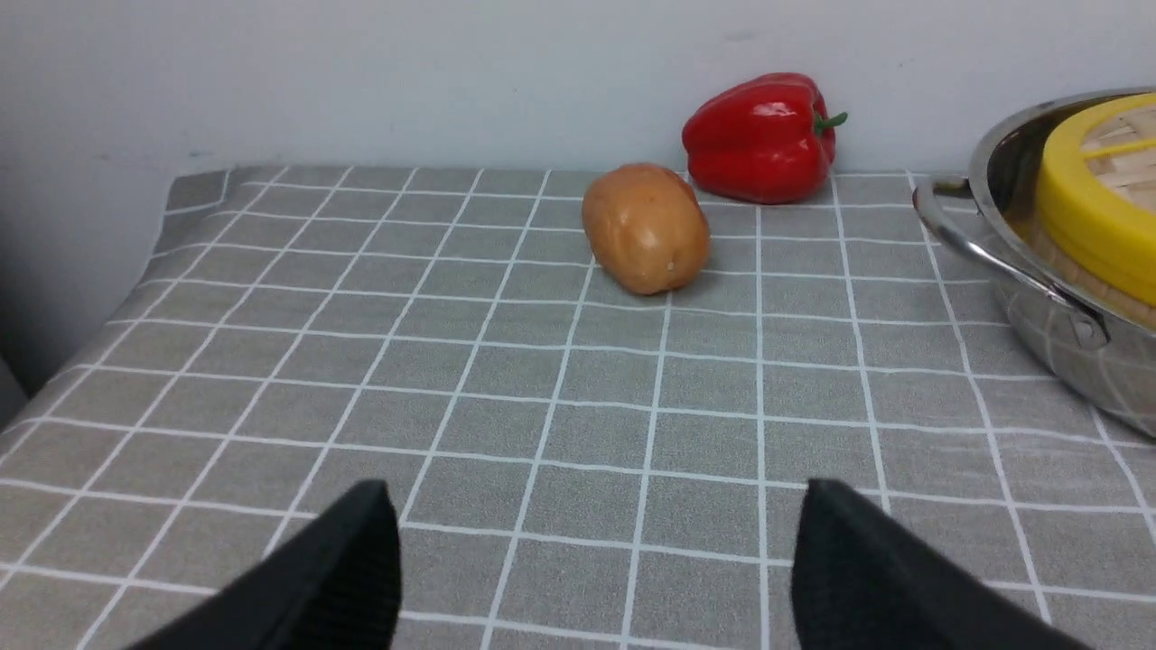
- Work out the camera-relative left/right, up/down and forward/back move that takes the pot at (1094, 346) to the spot where the lid at (1097, 170) is. Report lengths in cm.
- 1.8 centimeters right / 7.1 centimeters up / 2.6 centimeters forward
- Is the potato at (644, 219) too wide for gripper fingers that max out at 11 centimeters?
- No
- Answer right or left: where is the pot at (1094, 346) relative to the potato at (644, 219) in the photo?
- Right
- Determine whether the potato at (644, 219) is down or up from the pot at (1094, 346) in the image.
- Up
